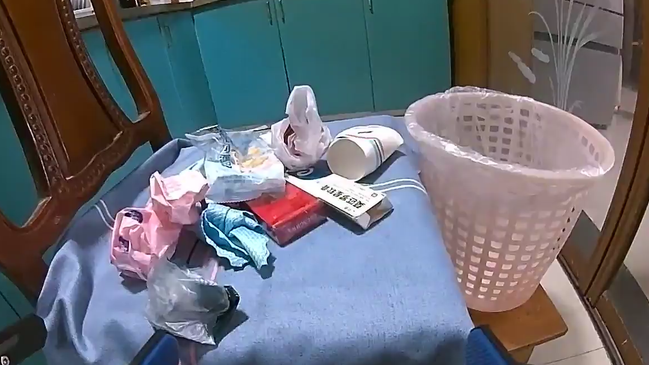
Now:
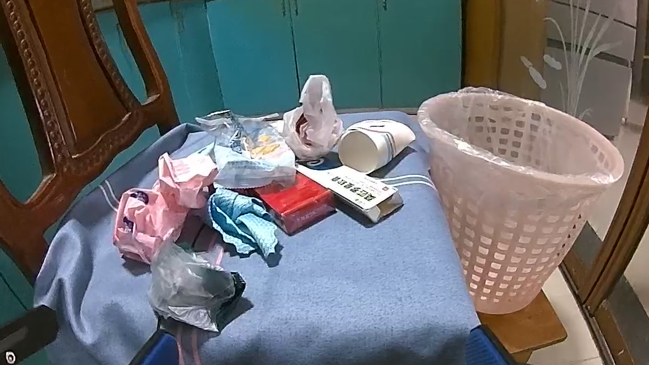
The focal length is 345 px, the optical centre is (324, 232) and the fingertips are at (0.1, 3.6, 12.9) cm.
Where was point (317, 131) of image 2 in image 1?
[304, 141]
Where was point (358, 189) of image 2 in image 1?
[347, 197]
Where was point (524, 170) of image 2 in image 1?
[513, 169]
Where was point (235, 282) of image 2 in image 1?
[228, 296]
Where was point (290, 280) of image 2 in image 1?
[283, 291]
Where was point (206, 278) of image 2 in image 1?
[200, 293]
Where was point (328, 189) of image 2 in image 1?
[318, 199]
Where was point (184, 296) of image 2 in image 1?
[180, 311]
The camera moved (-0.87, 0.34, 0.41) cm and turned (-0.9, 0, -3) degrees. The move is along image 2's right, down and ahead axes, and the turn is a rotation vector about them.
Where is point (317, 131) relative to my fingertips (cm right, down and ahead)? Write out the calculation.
Match in image 1: (304, 141)
Lens distortion: small
Without the rotation = (304, 141) rotated by (0.9, 0, 3) degrees = (309, 134)
Disparity in x = 309 − 317 = -8 px, too small to triangulate
Estimated depth ≈ 35.6 cm
Right of the camera ≈ -0.7 cm
Down from the camera ≈ -10.8 cm
From the fingertips = (right, down, depth) − fingertips = (-0.7, -10.8, 35.6) − (0.1, 3.6, 12.9) = (-0.8, -14.4, 22.7) cm
Would closing now pinch that exact spot? no
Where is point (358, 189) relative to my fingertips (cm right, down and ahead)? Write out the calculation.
Match in image 1: (347, 197)
Lens distortion: small
Without the rotation = (347, 197) rotated by (0.9, 0, 3) degrees = (349, 193)
Disparity in x = 349 − 358 = -9 px, too small to triangulate
Estimated depth ≈ 32.7 cm
Right of the camera = (x − centre x) × depth ÷ focal length = (358 − 324) × 32.7 ÷ 345 = 3.2 cm
Down from the camera = (y − centre y) × depth ÷ focal length = (189 − 232) × 32.7 ÷ 345 = -4.1 cm
From the fingertips = (right, down, depth) − fingertips = (3.2, -4.1, 32.7) − (0.1, 3.6, 12.9) = (3.1, -7.7, 19.8) cm
Would closing now pinch that exact spot? no
